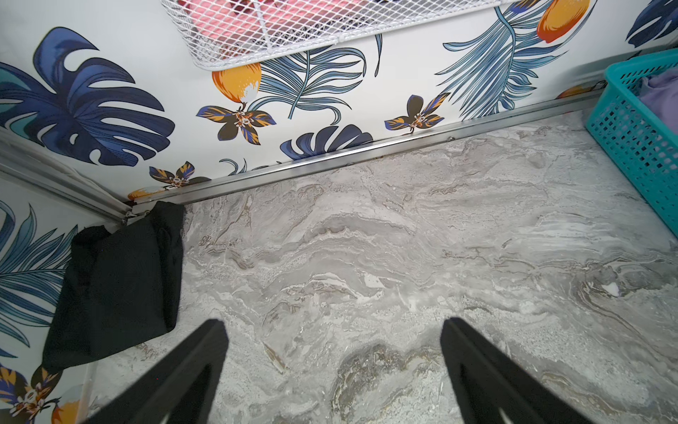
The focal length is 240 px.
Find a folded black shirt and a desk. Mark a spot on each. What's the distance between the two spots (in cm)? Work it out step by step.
Folded black shirt: pixel (118, 286), depth ≈ 40.2 cm
Desk: pixel (367, 257), depth ≈ 41.5 cm
Gap across the image ≈ 42.8 cm
Depth gap = 41.5 − 40.2 = 1.3 cm
Distance = √(gap across the image² + depth gap²) = √(42.8² + 1.3²) = 42.8 cm
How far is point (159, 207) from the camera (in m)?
0.47
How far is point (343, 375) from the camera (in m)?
0.34
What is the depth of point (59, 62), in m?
0.29
